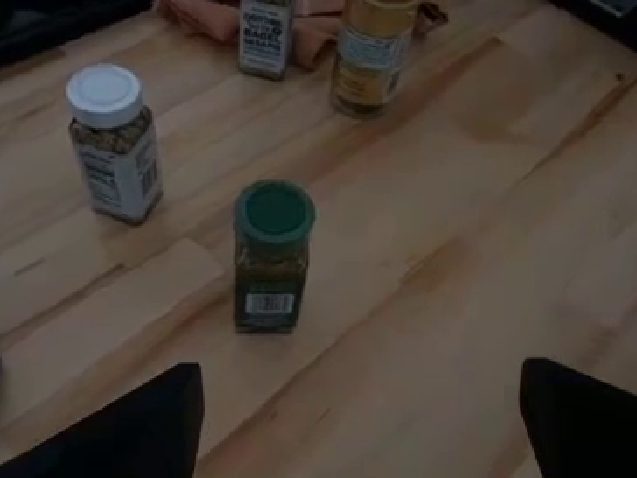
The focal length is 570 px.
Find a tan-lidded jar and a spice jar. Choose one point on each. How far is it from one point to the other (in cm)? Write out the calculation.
Tan-lidded jar: pixel (380, 13), depth ≈ 43.1 cm
Spice jar: pixel (111, 123), depth ≈ 34.6 cm
Difference in the image plane ≈ 20.6 cm
Depth difference = 43.1 - 34.6 = 8.5 cm
Distance = √(difference in the image plane² + depth difference²) = √(20.6² + 8.5²) = 22.3 cm
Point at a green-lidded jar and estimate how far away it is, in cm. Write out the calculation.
Pixel: (275, 210)
Edge pixels: (235, 256), (308, 256)
Size in the image = 308 - 235 = 73 px
Actual size ≈ 4.1 cm
Depth = focal length · actual size / size in the image = 570 · 4.1 / 73 = 32.0 cm
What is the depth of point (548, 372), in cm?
9.7
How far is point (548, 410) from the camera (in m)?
0.10
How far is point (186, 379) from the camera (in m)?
0.10
